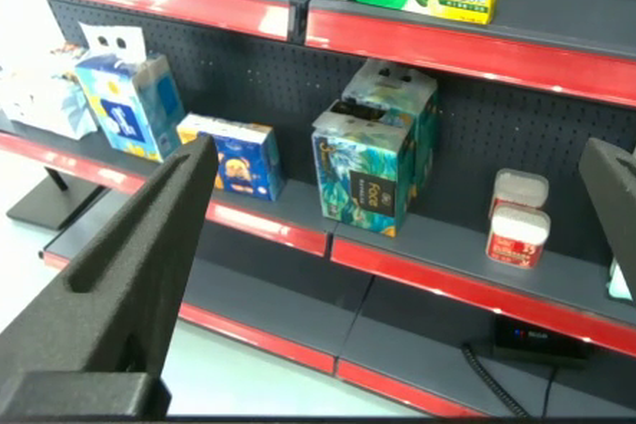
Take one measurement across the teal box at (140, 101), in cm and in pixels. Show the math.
Physical size: about 15.2 cm
Endpoints: (98, 119), (174, 87)
Size in pixels = sqrt((174 - 98)^2 + (119 - 87)^2) = 82 px
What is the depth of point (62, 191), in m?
1.365
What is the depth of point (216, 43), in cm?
92.6
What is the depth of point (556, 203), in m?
0.808
